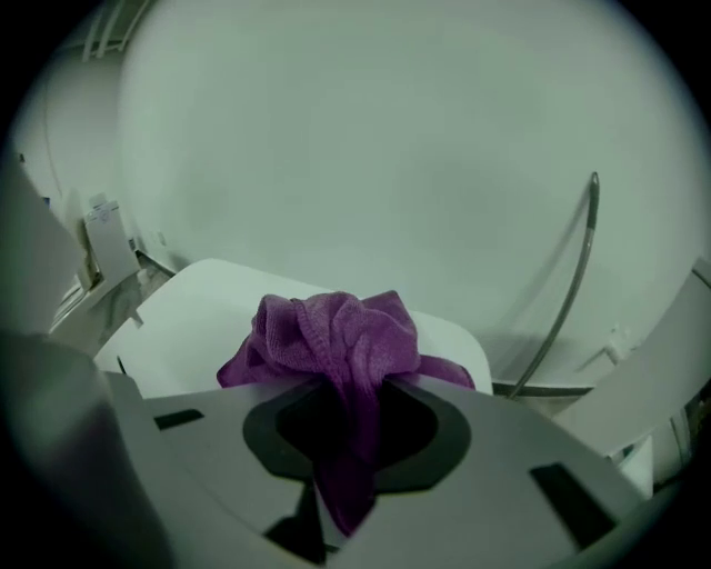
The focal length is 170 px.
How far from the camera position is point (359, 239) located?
1.251 feet

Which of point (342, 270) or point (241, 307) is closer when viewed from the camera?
point (241, 307)

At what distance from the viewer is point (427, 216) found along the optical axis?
307mm

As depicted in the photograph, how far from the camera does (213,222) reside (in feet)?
1.65

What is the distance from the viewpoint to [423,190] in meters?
0.28

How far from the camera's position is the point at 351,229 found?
0.37m

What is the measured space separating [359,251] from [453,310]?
0.932ft

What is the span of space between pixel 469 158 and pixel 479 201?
82 mm

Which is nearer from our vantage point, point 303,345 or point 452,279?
point 303,345

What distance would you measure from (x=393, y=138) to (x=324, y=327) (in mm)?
343

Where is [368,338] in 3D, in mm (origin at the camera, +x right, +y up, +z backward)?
(6, -32, -98)

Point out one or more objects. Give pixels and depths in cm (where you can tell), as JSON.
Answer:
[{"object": "cloth", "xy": [332, 332], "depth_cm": 9.6}, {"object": "bent metal tube", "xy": [579, 278]}]

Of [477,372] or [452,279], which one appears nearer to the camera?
[477,372]

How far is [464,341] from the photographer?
5.85 inches

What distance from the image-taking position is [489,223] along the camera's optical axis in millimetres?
269

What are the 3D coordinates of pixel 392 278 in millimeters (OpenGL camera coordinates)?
(86, 17, -407)

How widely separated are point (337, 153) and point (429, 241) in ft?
0.88

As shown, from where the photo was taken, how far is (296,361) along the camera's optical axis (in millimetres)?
90
